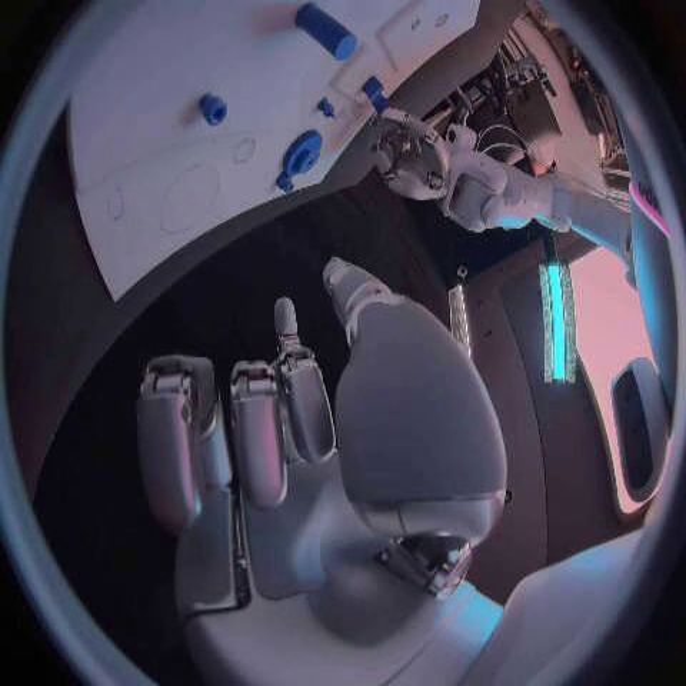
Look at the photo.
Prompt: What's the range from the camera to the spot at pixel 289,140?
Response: The spot at pixel 289,140 sits about 174 mm away.

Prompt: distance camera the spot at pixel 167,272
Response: It's 177 mm away.

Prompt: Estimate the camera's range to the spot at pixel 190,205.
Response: 129 mm.

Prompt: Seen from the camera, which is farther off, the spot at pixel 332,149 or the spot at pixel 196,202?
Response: The spot at pixel 332,149 lies farther out.

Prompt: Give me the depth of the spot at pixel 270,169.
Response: The spot at pixel 270,169 sits about 196 mm away.

